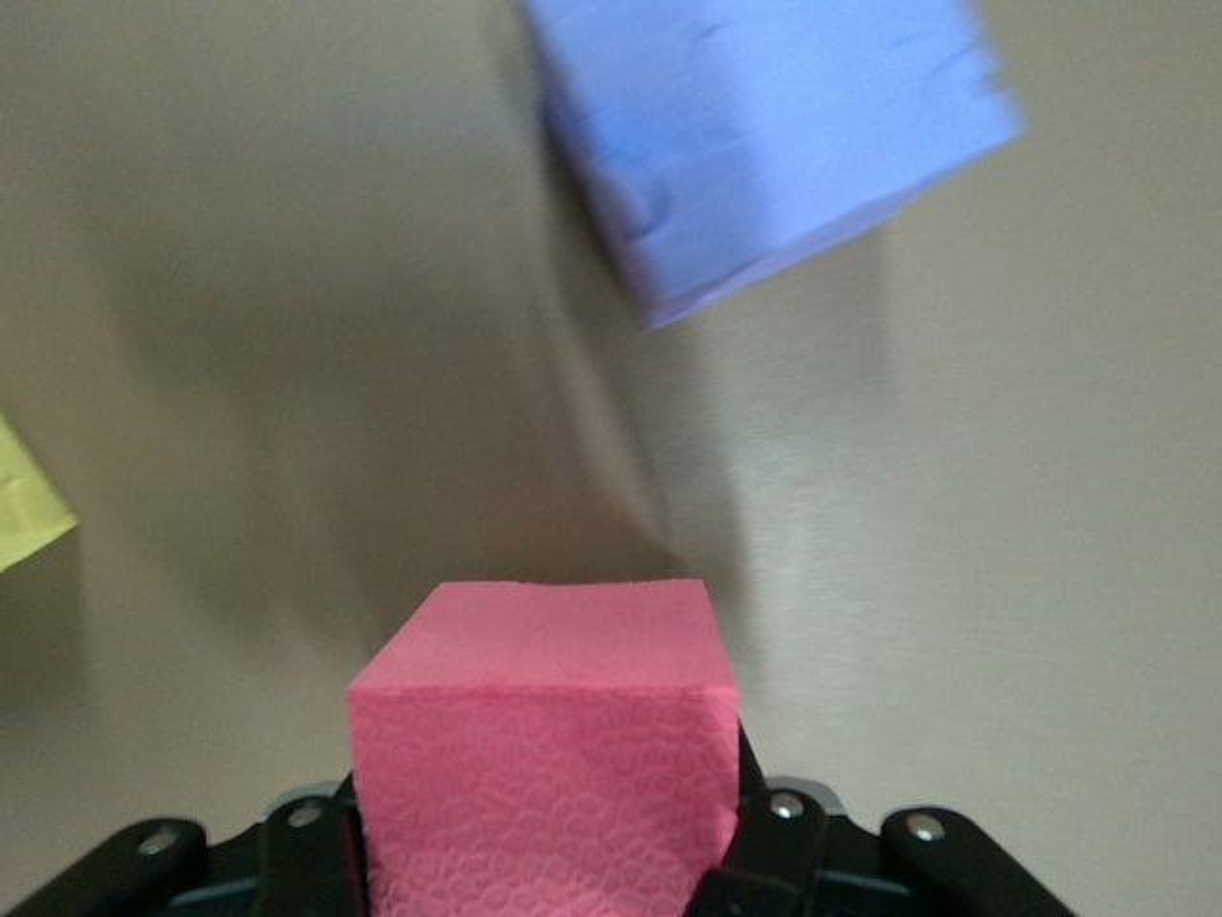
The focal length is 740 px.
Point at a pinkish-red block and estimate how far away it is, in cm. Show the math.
Pixel: (545, 730)
Edges: (354, 748), (736, 748)
Size in the image = 736 - 354 = 382 px
Actual size ≈ 6.0 cm
Distance = focal length · actual size / size in the image = 740 · 6.0 / 382 = 11.6 cm
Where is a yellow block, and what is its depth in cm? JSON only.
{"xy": [35, 516], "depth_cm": 16.6}
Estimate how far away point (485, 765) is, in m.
0.116
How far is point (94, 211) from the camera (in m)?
0.166
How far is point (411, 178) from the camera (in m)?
0.165
